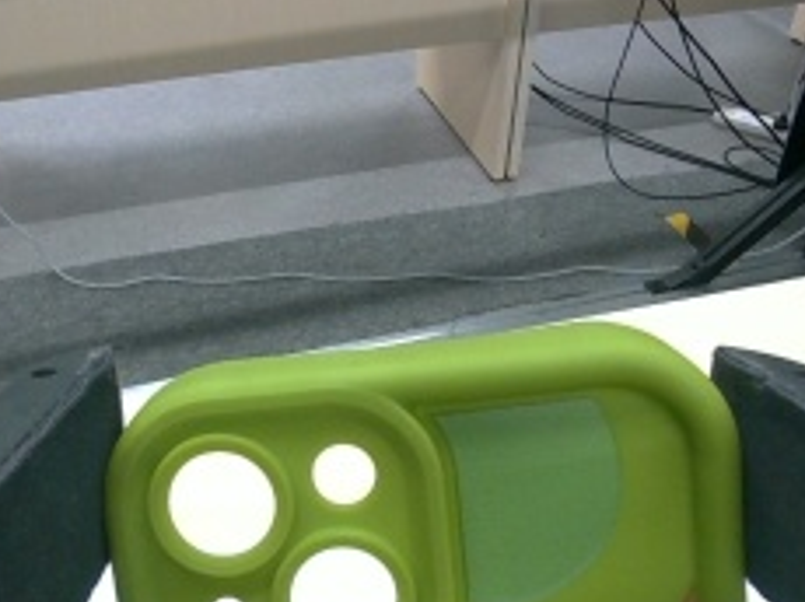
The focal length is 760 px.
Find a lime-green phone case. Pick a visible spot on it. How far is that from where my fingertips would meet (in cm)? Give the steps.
Where the fingertips would meet: at (412, 387), depth ≈ 11.4 cm
Lime-green phone case: at (425, 523), depth ≈ 8.7 cm
Ahead = object depth − fingertip depth = 8.7 − 11.4 = -2.7 cm
Right of the fingertips ≈ -0.1 cm
Down from the fingertips ≈ 1.4 cm
Straight-line distance = √(ahead² + right² + down²) = √((-2.7)² + (-0.1)² + 1.4²) = 3.0 cm
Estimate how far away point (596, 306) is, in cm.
138.5
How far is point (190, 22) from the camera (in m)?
1.40
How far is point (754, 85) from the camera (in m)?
2.00
